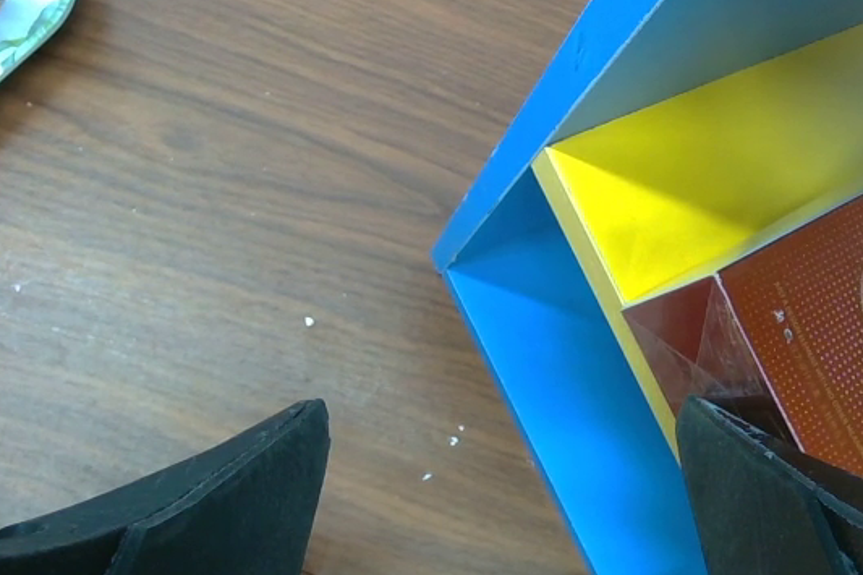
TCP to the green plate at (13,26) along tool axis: 0.172 metres.
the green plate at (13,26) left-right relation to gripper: Left.
